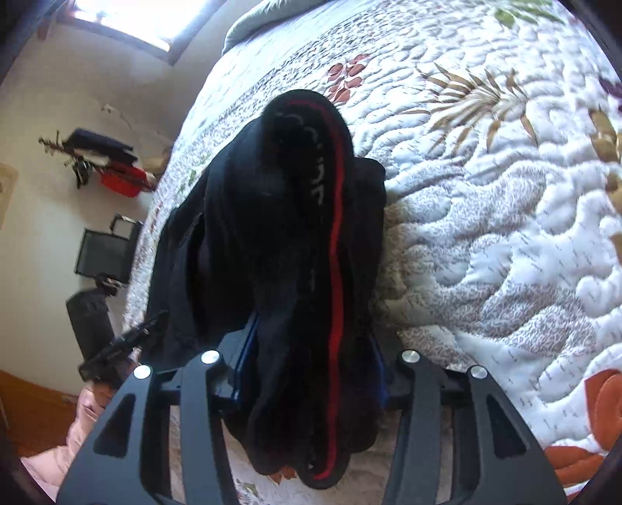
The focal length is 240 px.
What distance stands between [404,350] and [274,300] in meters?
0.051

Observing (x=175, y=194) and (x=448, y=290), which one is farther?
(x=175, y=194)

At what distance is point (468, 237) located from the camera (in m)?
0.083

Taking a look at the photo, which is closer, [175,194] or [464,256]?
[464,256]

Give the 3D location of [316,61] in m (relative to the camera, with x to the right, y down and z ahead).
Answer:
(0.005, -0.271, 0.252)

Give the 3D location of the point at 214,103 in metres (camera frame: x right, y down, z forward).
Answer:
(-0.328, -0.508, 0.631)

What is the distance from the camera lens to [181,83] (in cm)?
148.2

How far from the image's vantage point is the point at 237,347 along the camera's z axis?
3.24 inches

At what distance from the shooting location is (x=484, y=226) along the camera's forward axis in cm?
7.9

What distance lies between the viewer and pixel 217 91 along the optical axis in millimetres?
671

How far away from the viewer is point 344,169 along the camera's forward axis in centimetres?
7.8

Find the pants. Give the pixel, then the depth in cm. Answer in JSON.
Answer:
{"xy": [287, 241], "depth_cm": 8.2}

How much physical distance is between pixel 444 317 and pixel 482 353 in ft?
0.074

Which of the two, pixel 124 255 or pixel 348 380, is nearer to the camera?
pixel 348 380

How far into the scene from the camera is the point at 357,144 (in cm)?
14.2

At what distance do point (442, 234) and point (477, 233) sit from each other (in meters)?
0.016

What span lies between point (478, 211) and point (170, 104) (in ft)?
8.501

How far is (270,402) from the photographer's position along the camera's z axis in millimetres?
74

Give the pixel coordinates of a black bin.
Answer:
(103, 256)
